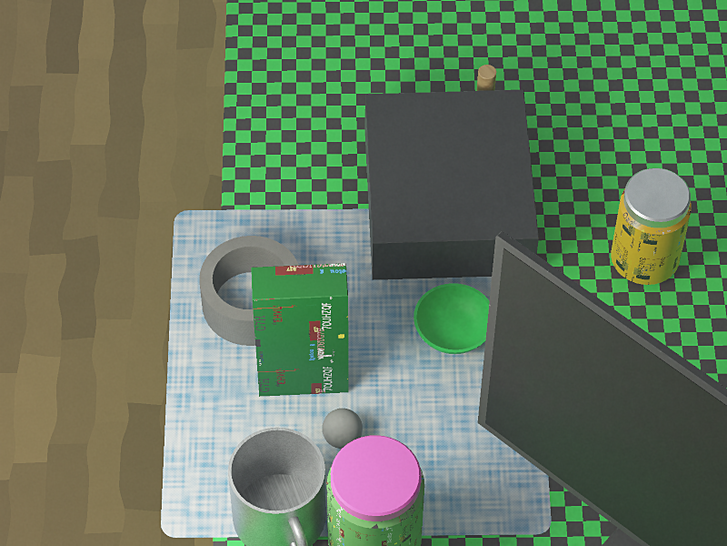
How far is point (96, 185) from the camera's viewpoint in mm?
3235

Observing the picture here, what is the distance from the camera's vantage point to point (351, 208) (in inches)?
90.81

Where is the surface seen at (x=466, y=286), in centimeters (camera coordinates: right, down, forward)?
(10.5, 1.3, 222.3)

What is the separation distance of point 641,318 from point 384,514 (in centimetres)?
41.7

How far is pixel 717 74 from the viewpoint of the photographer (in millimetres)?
2407

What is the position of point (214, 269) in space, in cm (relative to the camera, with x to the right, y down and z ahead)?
(-15.1, -0.3, 220.6)

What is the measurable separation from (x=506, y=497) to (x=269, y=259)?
349 mm

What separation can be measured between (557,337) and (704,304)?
1.509 feet

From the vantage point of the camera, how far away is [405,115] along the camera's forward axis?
2287mm

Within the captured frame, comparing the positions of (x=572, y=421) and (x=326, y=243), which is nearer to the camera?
(x=572, y=421)

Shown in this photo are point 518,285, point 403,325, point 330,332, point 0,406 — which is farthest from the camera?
point 0,406

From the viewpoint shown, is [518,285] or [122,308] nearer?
[518,285]

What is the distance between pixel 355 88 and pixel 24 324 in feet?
2.935

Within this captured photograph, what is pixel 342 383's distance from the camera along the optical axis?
85.33 inches

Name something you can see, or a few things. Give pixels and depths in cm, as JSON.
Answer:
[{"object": "jar", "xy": [651, 226], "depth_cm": 216.6}]

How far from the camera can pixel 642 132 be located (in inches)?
93.04

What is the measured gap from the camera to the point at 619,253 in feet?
7.329

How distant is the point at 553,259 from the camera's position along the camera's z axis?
227.3 centimetres
